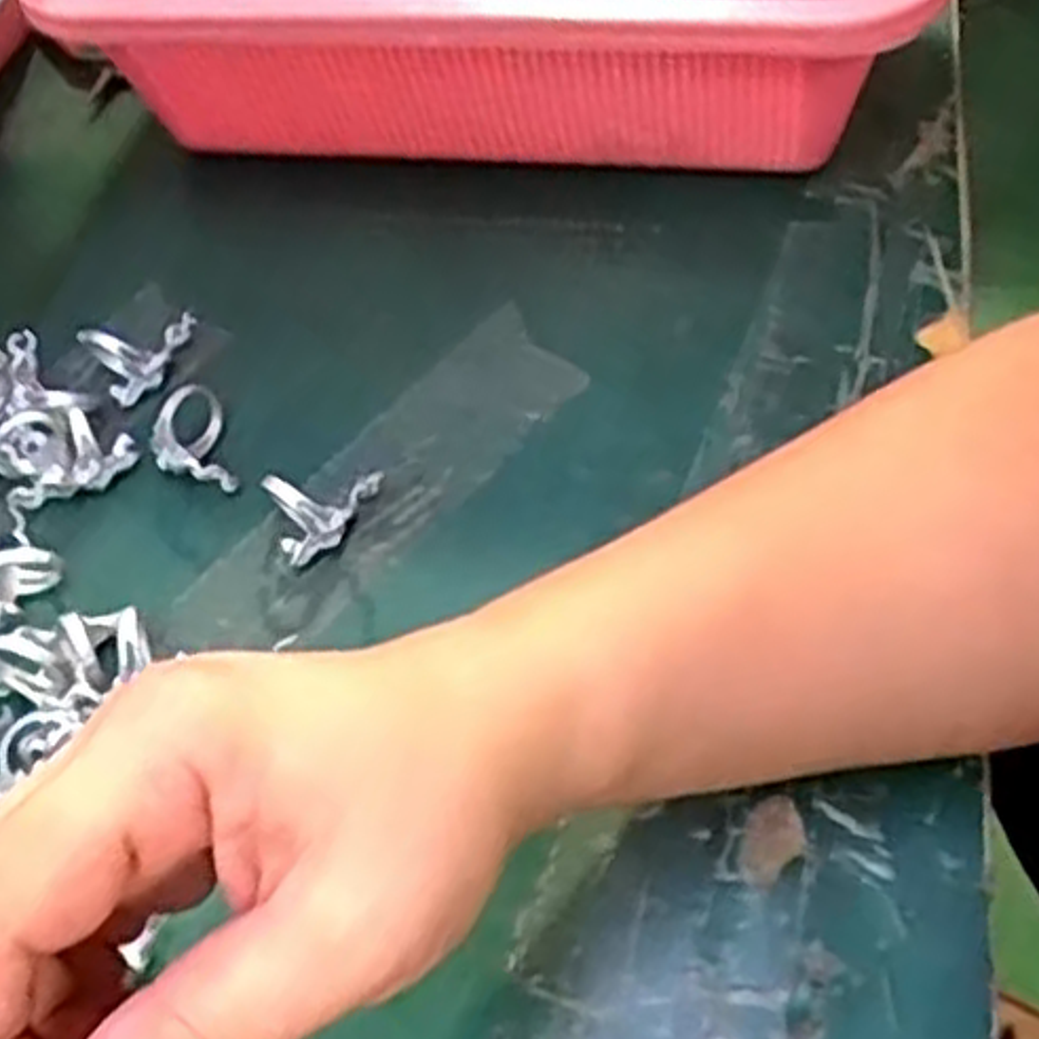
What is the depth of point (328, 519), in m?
0.35
